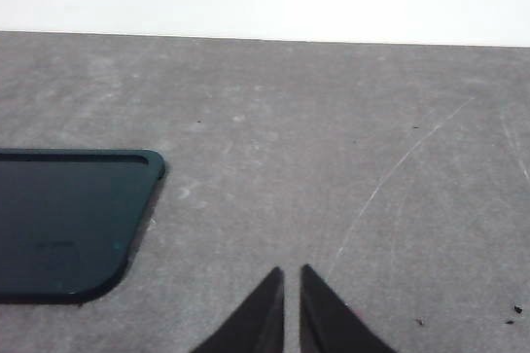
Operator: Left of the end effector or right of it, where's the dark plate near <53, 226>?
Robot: left
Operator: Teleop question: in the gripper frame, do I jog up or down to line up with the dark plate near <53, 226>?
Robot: down
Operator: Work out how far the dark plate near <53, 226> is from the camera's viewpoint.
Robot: 12.0 inches
